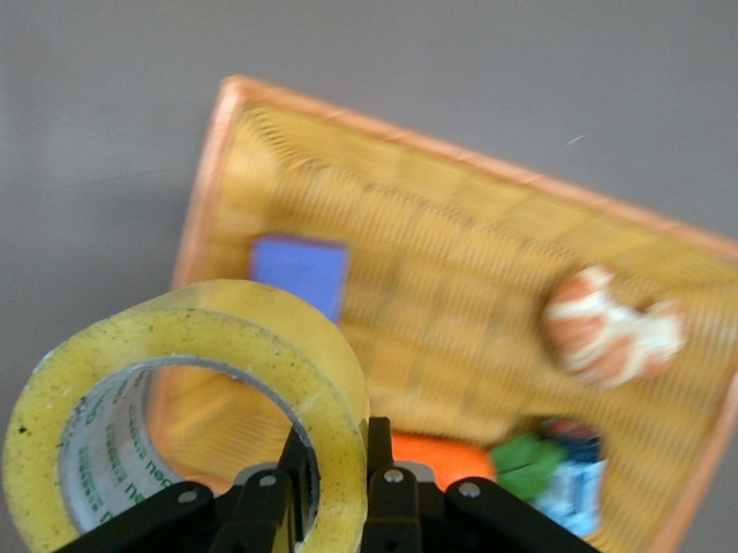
Question: I want to know how far pixel (319, 133) is from the camera. (Unit: millimetres) Reply in plain English.
Answer: I'd estimate 294 mm.

Question: Can you tell how far pixel (293, 403) is from the camera? (Unit: millimetres) Reply in plain English.
Answer: Roughly 120 mm.

Question: Please compute the straight-line distance between the tray at (484, 265) and pixel (401, 334). (Unit: millimetres) Reply in plain English.
Answer: It comes to 88 mm.

Question: depth from camera for the tray at (484, 265)
(Unit: millimetres) Reply in plain English.
Answer: 357 mm.

Question: Can you tell how far pixel (375, 65) is from the camera? (Unit: millimetres) Reply in plain English.
Answer: The camera is 340 mm from pixel (375, 65).

Question: Depth estimate for pixel (578, 404), please. (Unit: millimetres) Reply in plain English.
Answer: 373 mm or so.

